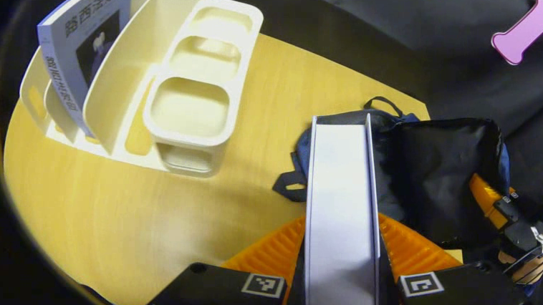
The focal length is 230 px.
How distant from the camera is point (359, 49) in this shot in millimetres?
508

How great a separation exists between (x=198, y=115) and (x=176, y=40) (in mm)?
120

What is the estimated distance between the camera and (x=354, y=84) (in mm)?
575

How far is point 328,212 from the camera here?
110mm

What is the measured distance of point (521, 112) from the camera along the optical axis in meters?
0.374

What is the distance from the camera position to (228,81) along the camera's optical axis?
0.263 meters

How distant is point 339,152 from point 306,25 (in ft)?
1.629

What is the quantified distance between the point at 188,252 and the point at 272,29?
581 millimetres

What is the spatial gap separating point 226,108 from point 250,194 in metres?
0.176

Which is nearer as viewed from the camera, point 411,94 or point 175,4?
point 175,4

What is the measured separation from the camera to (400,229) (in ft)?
0.337

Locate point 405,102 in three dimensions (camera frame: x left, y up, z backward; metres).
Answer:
(-0.424, 0.177, -0.614)

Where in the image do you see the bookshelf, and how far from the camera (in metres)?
(198, 109), 0.261 metres

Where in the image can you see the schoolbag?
[448, 178]

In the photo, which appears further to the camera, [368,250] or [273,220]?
[273,220]

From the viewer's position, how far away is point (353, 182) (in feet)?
0.376

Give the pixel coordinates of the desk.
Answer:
(119, 221)

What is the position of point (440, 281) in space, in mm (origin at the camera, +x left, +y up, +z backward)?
(-51, -55, -50)

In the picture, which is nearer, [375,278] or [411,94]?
[375,278]

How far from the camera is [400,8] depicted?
35.5 cm
